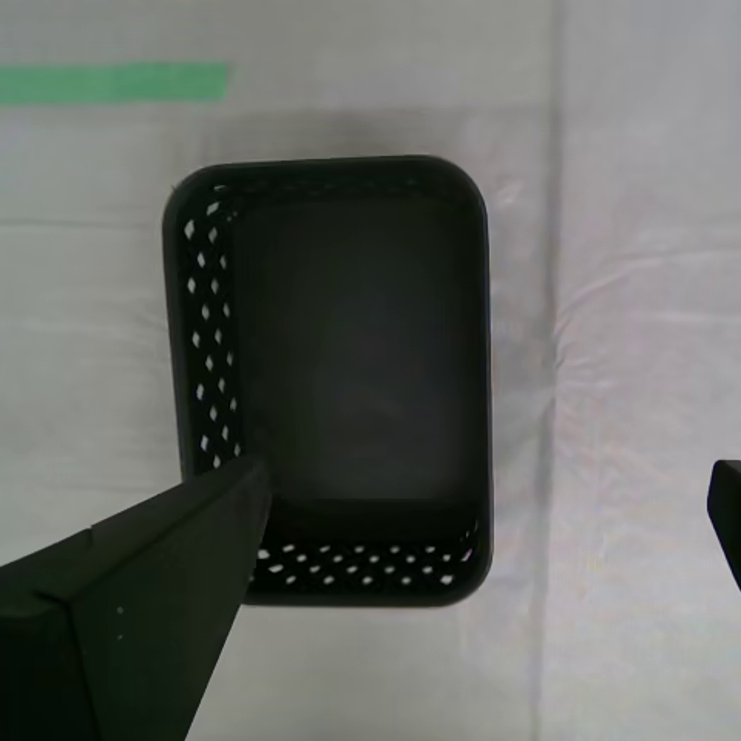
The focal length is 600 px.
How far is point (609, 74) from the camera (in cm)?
28.1
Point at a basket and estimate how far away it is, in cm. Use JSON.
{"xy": [328, 281], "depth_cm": 30.4}
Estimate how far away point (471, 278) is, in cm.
29.9
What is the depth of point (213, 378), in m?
0.284
